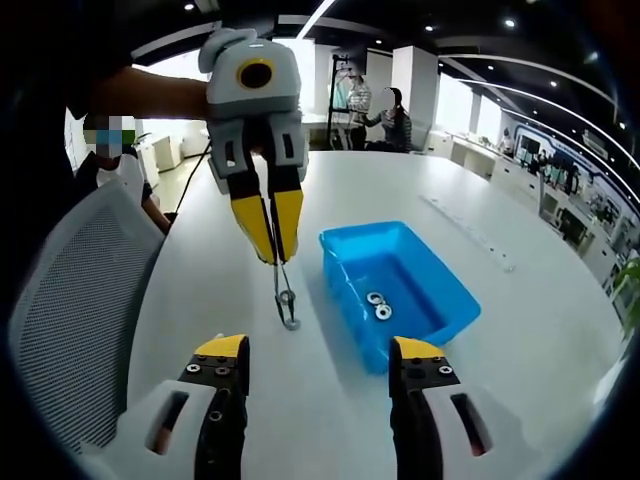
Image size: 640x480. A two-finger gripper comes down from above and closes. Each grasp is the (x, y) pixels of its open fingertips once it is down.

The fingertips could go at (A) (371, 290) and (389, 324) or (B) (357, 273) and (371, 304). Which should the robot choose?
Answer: A

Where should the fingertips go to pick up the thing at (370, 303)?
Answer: [[359, 282], [399, 335]]

